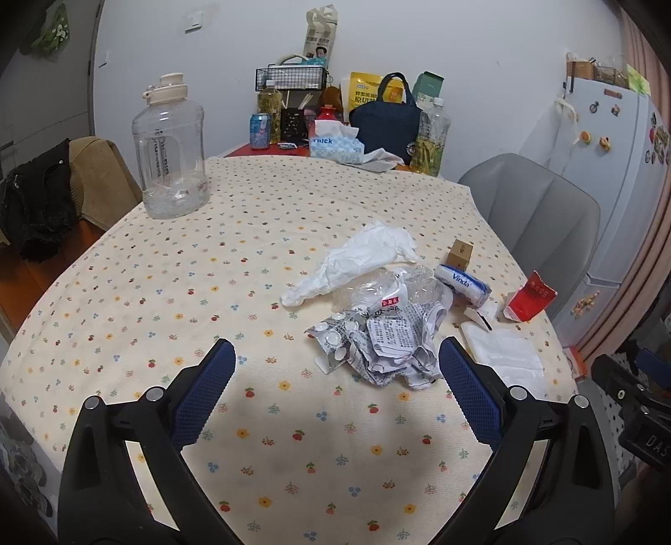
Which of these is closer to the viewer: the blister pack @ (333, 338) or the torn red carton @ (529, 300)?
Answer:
the blister pack
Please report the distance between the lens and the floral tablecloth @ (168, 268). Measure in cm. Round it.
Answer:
25cm
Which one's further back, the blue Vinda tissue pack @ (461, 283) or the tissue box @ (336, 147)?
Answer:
the tissue box
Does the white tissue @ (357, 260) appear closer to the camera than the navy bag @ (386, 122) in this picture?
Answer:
yes
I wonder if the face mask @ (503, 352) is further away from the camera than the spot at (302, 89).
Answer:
no
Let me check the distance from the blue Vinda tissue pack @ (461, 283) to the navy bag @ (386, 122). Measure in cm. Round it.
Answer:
62cm
